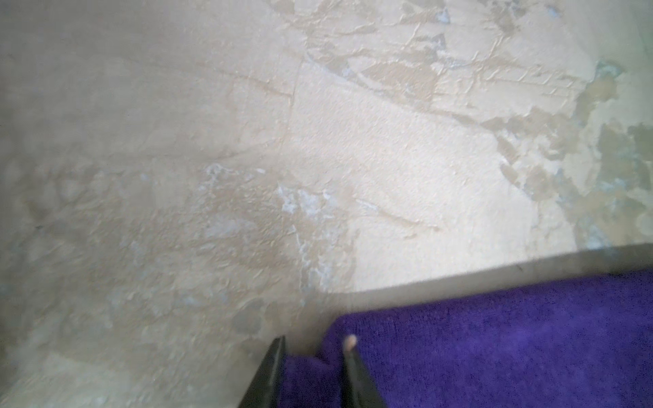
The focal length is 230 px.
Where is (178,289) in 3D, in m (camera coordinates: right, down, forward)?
(-0.057, 0.037, 0.097)

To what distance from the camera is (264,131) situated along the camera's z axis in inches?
4.34

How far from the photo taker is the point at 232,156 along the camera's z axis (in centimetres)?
10.7

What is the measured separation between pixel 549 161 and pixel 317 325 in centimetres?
15.2

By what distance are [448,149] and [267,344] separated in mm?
126

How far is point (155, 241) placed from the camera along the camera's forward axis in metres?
0.099

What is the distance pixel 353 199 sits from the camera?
0.366 ft

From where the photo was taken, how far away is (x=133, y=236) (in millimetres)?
98

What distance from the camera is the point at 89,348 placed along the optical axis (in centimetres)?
9.1

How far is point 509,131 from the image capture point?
0.419ft

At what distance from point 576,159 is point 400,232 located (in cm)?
11.6

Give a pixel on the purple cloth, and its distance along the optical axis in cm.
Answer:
(495, 335), 10.3 cm

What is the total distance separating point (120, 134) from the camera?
102 millimetres

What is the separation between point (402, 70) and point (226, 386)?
0.164 m

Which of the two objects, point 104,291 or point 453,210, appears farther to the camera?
point 453,210

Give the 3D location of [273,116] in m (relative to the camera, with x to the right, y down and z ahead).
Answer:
(-0.019, -0.037, 0.112)
